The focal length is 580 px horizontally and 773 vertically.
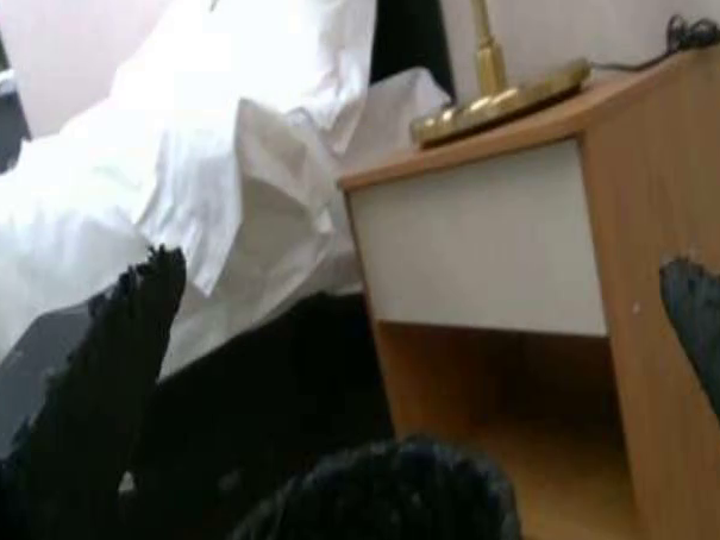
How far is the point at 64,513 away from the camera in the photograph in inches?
3.30

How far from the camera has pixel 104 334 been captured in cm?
9.5

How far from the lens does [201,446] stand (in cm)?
83.8

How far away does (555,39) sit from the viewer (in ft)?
3.138

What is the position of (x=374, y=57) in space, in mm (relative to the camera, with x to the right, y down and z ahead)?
(29, -311, 1126)

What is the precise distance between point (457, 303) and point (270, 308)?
25.5cm

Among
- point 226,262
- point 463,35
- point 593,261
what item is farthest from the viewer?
point 463,35

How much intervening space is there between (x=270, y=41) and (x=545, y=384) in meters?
0.664

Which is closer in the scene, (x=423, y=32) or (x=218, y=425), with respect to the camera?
(x=218, y=425)

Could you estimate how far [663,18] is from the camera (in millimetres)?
818

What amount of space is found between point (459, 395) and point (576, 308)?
396 mm

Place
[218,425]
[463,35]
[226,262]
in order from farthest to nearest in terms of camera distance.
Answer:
[463,35]
[218,425]
[226,262]

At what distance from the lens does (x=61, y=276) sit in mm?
661

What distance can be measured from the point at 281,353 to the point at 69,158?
35.7 centimetres

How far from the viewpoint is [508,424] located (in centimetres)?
94.4

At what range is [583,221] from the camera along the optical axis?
53.8 centimetres

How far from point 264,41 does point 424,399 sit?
0.540 metres

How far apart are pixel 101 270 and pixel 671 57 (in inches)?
27.26

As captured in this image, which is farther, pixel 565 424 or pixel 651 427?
pixel 565 424

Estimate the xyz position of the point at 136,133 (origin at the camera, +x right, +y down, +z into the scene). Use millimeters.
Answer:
(-275, -126, 716)

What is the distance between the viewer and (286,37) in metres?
0.995

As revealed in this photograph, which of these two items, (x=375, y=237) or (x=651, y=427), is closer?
(x=651, y=427)

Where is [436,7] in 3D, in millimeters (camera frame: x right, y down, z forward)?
(149, -382, 1117)
